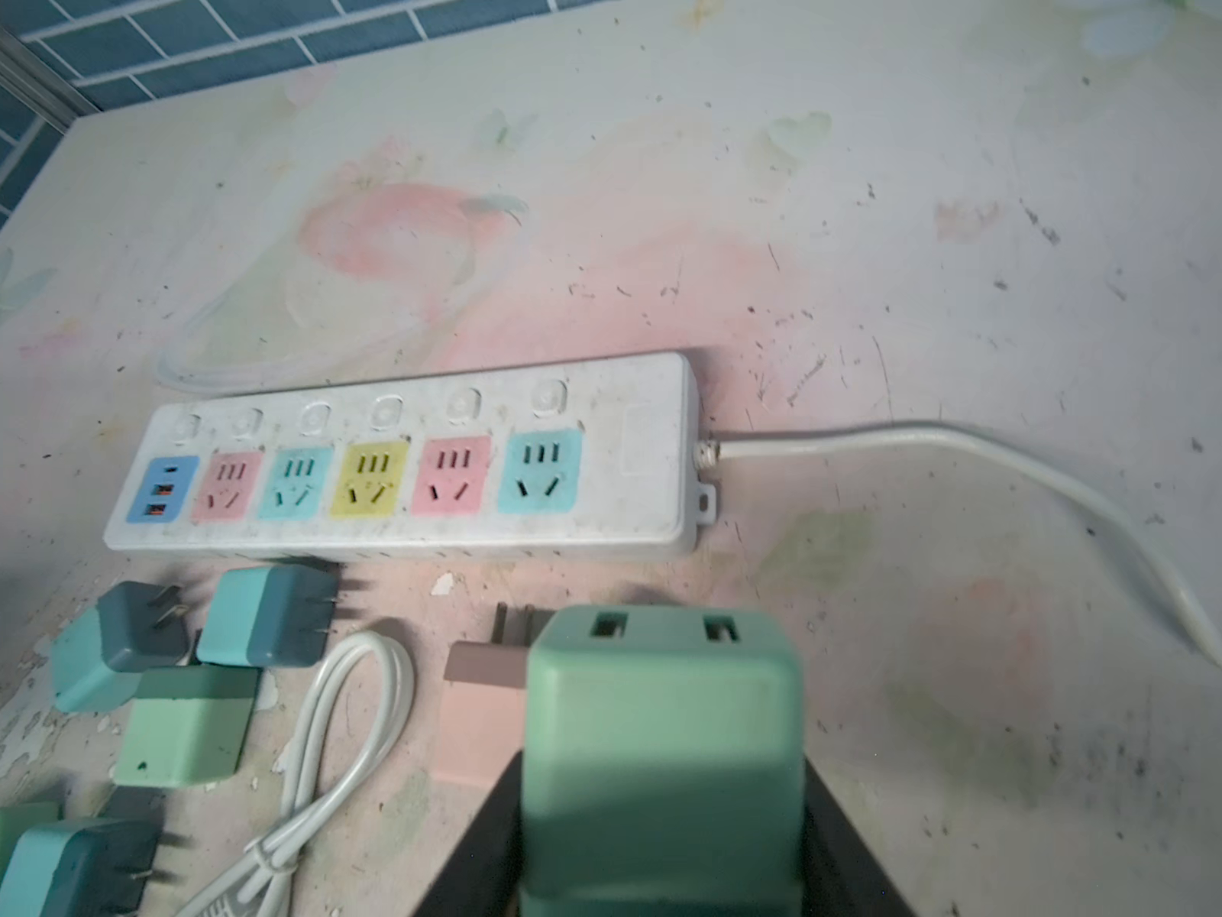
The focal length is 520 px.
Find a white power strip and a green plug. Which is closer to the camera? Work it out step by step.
White power strip: pixel (396, 468), depth ~ 23.2 cm
Green plug: pixel (660, 738), depth ~ 7.0 cm
Comparison: 7.0 < 23.2
Closer: green plug
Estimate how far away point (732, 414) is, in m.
0.238
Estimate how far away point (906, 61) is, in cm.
29.0
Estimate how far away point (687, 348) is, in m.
0.257
